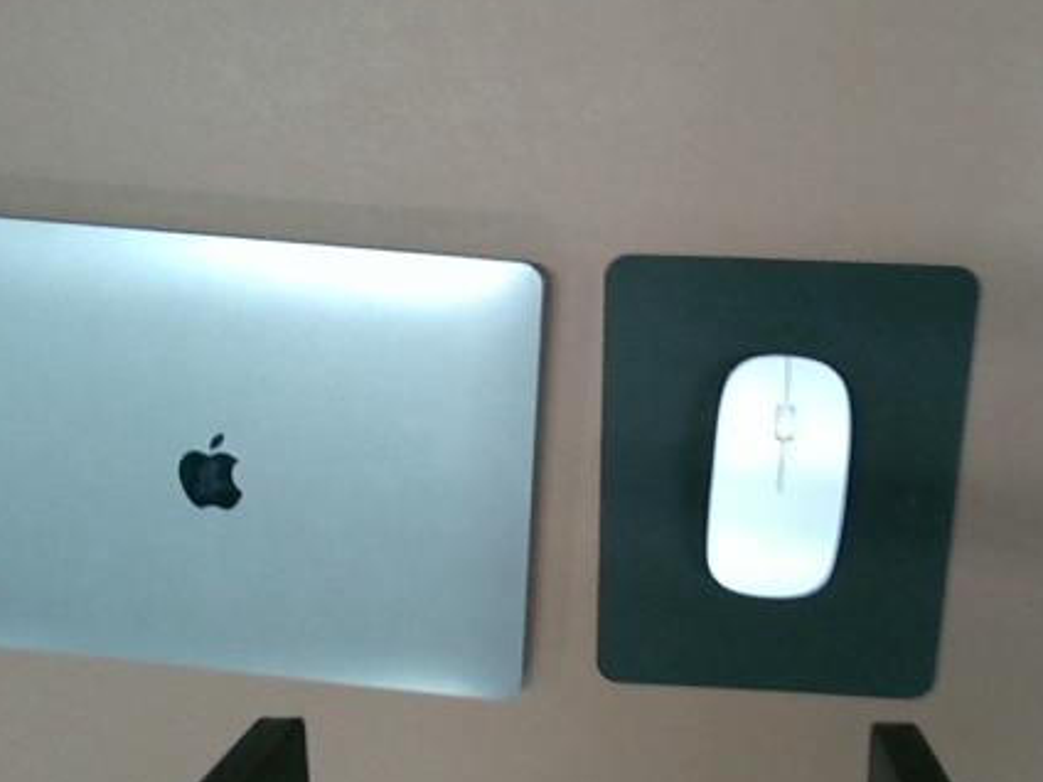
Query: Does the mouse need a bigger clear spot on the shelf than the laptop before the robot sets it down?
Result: No.
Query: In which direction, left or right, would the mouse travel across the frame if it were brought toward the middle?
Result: Left.
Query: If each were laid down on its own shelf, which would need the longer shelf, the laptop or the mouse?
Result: The laptop.
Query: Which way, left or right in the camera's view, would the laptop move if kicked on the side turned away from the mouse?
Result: Right.
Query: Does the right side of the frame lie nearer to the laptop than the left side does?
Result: No.
